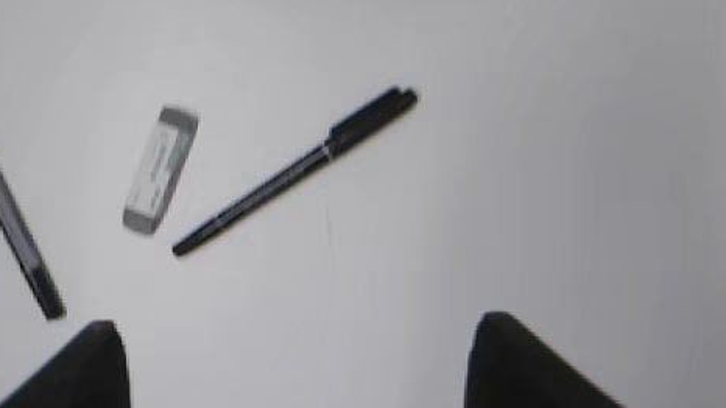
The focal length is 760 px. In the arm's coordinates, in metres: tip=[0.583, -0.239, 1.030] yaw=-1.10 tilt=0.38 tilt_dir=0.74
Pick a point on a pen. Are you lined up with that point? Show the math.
Pen: at (391, 105)
Spot straight below the gripper: (343, 240)
Offset right in the picture: about 0.022 m
Offset up in the picture: about 0.064 m
Picture right, in the arm's axes = (cos(yaw), sin(yaw)) = (cos(-1.10), sin(-1.10)) = (0.454, -0.891)
Picture up, in the arm's axes = (-sin(yaw), cos(yaw)) = (0.891, 0.454)
Move = offset right * picture right + offset up * picture up = 0.022 * (0.454, -0.891) + 0.064 * (0.891, 0.454) = (0.067, 0.009) m
Target = tip + move = (0.583, -0.239) + (0.067, 0.009) = (0.650, -0.230) m
Length of the move = sqrt(0.067^2 + 0.009^2) = 0.068 m
Lined up (within 0.02 m)? 0.068 >= 0.02, so no
